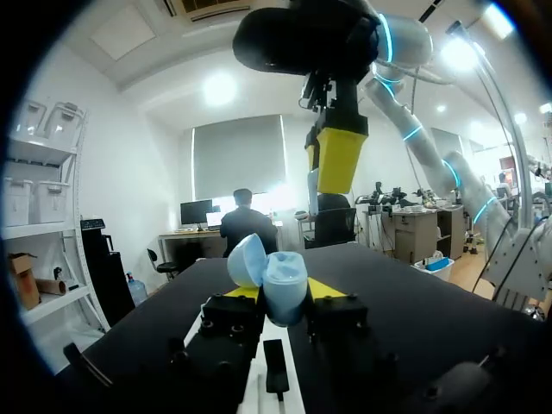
the spot at pixel (412,250) depth estimate: 1.4 metres.
camera depth of the spot at pixel (268,118): 2.7 metres.
closer: the spot at pixel (252,130) or the case at (273,274): The case at (273,274).
